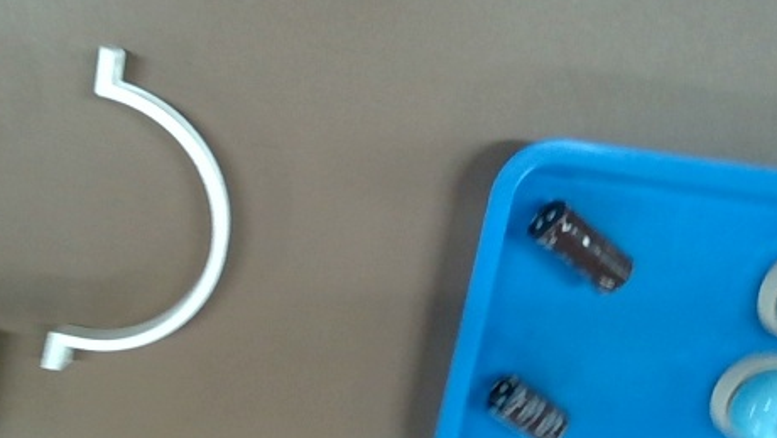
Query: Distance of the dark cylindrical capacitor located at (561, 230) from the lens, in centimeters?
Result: 38.8
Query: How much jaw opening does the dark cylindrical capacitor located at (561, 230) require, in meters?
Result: 0.025
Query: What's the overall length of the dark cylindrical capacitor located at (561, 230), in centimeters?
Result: 6.7
